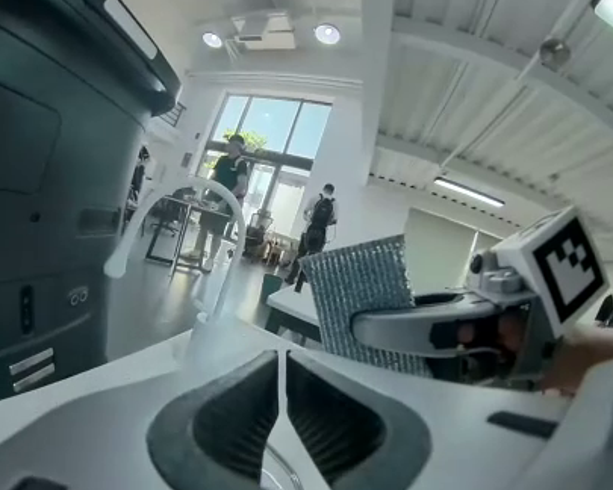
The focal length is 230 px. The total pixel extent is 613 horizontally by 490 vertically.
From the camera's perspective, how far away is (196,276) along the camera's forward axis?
2538 mm

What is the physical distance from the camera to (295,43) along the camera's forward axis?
394.5 cm

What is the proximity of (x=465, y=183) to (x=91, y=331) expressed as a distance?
429.4 cm

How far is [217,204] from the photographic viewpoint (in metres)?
2.525

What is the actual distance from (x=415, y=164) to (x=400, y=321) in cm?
389.3

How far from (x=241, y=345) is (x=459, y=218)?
532.4cm

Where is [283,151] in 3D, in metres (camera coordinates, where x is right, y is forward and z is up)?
(-0.518, 5.157, 2.248)

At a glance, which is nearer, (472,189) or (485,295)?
(485,295)

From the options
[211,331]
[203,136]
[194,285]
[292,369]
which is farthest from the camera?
[203,136]

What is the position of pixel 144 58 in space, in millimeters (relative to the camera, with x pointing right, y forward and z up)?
(-249, 235, 297)

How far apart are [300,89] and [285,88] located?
1.310ft

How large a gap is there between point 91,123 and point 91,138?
0.083 ft

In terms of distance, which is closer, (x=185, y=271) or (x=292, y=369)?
(x=292, y=369)

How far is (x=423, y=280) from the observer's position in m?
4.546

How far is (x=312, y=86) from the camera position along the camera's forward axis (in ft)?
15.347

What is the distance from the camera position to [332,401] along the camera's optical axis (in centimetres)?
7.4

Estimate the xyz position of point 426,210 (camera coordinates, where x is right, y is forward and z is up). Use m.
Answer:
(2.575, 4.610, 0.703)

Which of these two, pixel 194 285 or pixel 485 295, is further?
pixel 194 285

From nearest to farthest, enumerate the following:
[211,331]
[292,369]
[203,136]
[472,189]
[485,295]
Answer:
[292,369] → [485,295] → [211,331] → [472,189] → [203,136]

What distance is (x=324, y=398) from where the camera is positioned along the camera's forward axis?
3.03 inches

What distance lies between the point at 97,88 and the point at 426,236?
207.16 inches

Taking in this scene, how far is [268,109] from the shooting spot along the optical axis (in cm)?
523.6

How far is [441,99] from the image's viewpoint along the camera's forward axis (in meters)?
1.961
